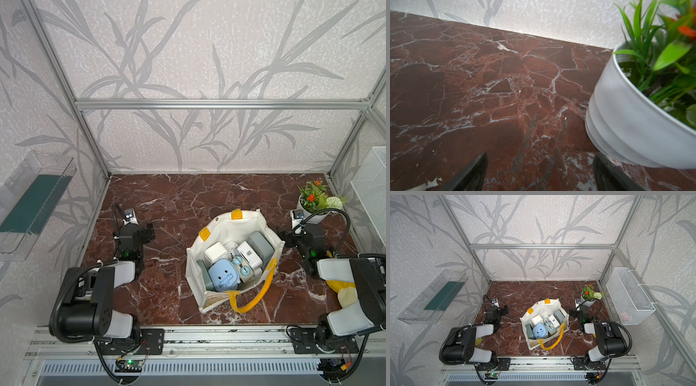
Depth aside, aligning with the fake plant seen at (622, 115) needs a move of 74 mm to the right and 29 mm up.
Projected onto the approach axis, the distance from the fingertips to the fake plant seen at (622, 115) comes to 18 mm.
